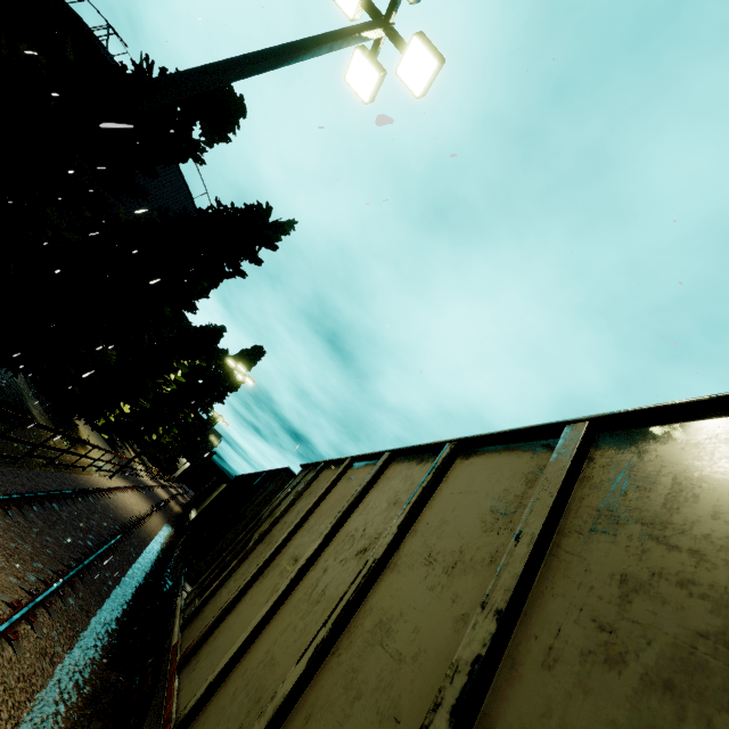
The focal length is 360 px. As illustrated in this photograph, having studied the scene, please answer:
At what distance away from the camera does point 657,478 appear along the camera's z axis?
153cm

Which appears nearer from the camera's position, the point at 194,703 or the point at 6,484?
the point at 194,703

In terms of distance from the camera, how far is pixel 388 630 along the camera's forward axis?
1.98 metres

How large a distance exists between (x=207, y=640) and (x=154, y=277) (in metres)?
14.4

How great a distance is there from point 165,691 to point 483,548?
3.66 m

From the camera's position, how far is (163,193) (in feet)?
69.4

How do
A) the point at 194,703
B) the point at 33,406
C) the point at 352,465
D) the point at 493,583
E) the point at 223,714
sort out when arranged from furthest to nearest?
the point at 33,406 > the point at 352,465 > the point at 194,703 > the point at 223,714 > the point at 493,583

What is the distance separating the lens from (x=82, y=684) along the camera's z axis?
17.3 ft

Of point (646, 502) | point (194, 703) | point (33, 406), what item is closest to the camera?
point (646, 502)

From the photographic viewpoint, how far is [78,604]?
6.96m

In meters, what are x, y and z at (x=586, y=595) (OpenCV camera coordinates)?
(0.83, 0.87, 1.37)

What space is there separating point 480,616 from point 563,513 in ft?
2.04

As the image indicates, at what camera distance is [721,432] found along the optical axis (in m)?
1.49

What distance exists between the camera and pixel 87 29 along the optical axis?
16.3 m

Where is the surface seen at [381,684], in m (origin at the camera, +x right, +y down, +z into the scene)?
(0.08, 1.53, 1.74)

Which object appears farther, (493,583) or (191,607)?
(191,607)

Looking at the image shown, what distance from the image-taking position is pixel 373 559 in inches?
99.0

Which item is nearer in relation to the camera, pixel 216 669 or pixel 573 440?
pixel 573 440

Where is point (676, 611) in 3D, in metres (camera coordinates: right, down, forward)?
(0.97, 0.77, 1.14)

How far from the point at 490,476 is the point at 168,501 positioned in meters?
41.7

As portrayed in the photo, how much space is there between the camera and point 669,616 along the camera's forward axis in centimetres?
114

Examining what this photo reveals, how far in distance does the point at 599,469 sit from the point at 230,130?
14912 mm

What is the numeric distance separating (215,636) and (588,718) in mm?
3836
